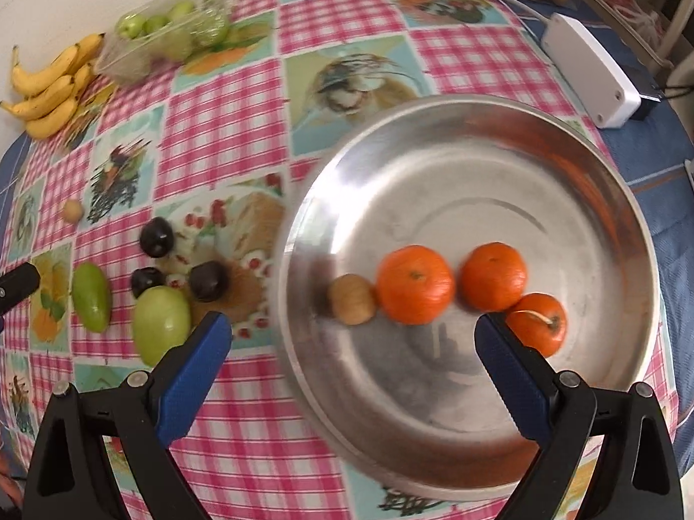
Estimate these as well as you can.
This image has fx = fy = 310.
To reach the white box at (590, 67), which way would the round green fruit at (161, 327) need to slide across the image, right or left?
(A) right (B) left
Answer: A
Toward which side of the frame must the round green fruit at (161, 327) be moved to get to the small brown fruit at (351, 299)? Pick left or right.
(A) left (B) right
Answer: B
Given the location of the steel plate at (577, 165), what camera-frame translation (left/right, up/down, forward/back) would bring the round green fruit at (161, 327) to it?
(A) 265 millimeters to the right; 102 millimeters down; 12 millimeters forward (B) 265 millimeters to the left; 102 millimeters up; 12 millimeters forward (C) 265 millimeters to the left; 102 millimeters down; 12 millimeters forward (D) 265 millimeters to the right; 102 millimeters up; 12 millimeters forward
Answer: D
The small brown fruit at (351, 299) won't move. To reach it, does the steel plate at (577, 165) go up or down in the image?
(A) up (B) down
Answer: B
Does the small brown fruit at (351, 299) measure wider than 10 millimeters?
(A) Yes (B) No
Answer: A
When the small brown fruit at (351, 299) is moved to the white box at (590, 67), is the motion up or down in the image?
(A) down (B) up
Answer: B
